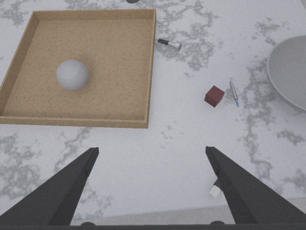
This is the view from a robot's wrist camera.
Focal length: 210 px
Report the distance the plug near <233, 92> lies ahead of the fingertips along the gripper's heading.
Answer:
~25.4 centimetres.
How far does the ball lie from the point of view of this shot?
Answer:
~37.2 centimetres.
What is the two-direction offset between the gripper axis and the tray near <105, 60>?
Answer:
Left by 9.5 centimetres and up by 2.0 centimetres.
how far should the hand go to the side and up or down to be in front of the ball
Answer:
Left by 13.8 centimetres and up by 0.4 centimetres.
How far from the camera would you say the cube is?
Answer:
~36.8 centimetres.
What is the fingertip distance to the bolt?
Answer:
~34.5 centimetres.
